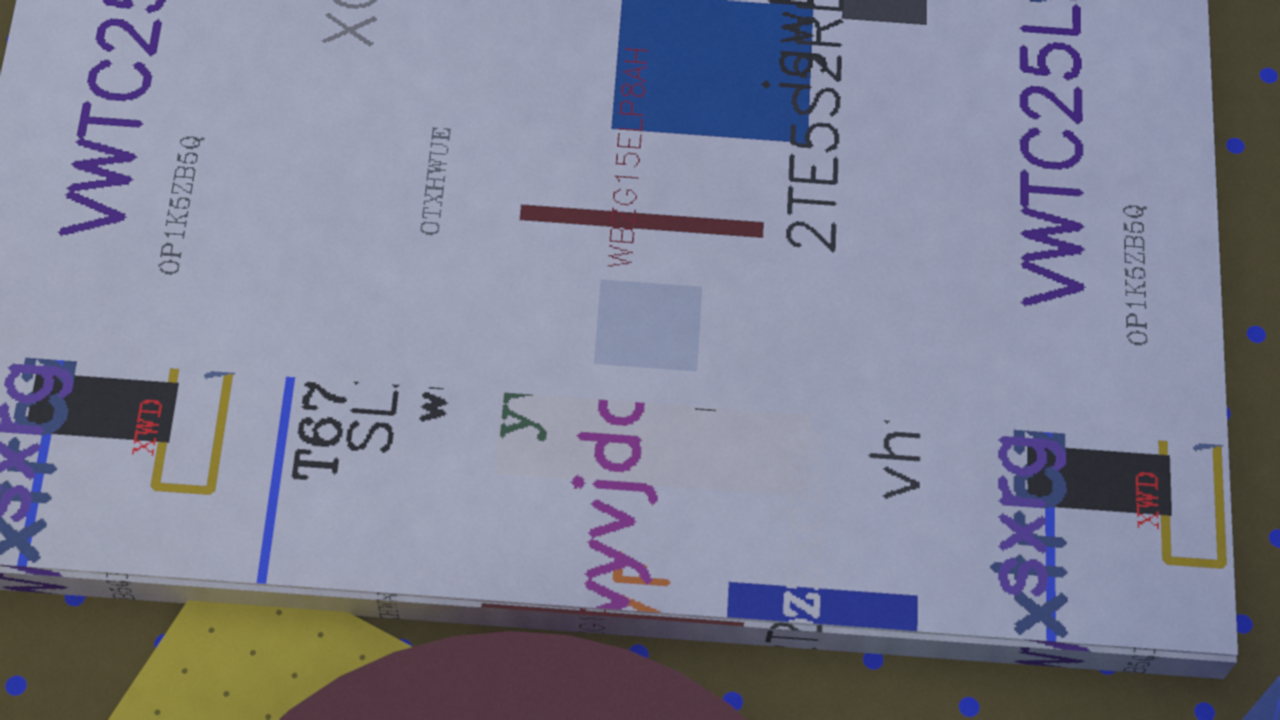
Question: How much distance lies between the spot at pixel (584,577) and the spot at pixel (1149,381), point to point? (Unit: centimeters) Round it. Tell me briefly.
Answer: My estimate is 11cm.

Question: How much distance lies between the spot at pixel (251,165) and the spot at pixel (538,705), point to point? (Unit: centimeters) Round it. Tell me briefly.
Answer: My estimate is 12cm.

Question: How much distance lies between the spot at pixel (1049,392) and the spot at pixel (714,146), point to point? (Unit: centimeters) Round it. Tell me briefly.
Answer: My estimate is 8cm.

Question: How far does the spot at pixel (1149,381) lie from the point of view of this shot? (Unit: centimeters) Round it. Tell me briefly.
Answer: 42cm or so.

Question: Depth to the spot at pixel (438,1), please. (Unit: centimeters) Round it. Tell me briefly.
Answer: 45cm.

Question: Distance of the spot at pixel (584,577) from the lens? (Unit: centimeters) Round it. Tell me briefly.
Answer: Estimated at 40cm.

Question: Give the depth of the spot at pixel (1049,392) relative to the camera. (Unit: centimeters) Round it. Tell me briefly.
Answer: It's 42cm away.

